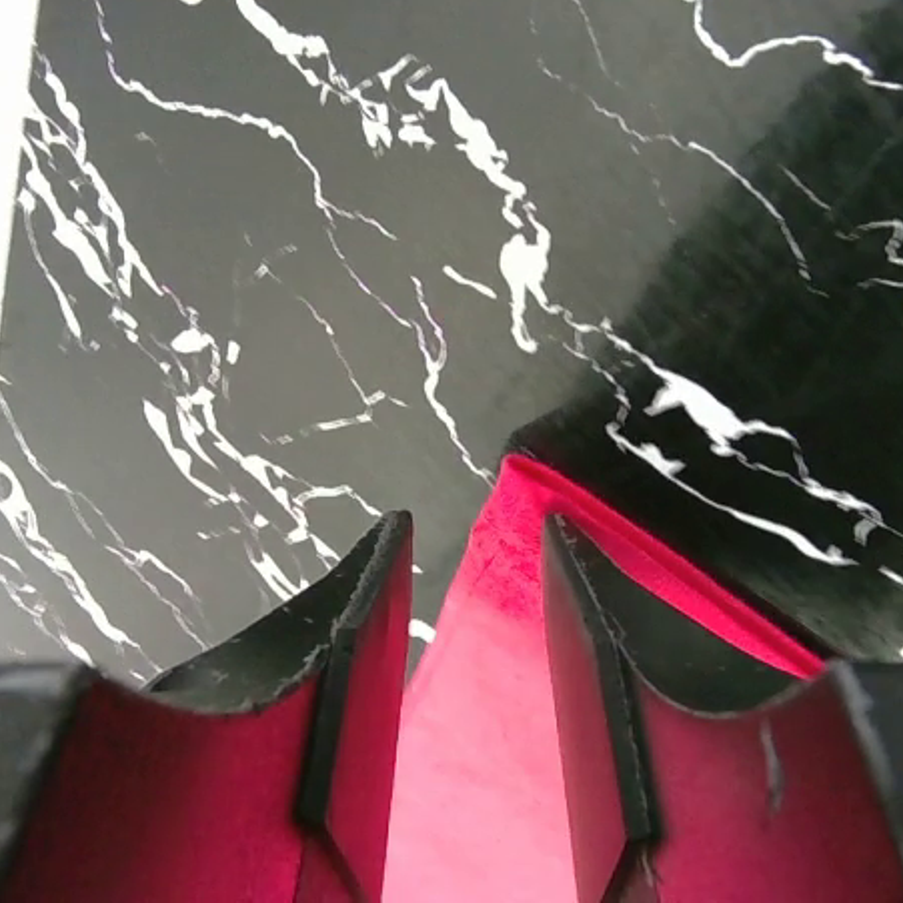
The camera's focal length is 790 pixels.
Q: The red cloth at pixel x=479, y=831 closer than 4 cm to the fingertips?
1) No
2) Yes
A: 1) No
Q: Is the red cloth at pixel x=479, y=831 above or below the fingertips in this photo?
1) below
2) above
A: 1) below
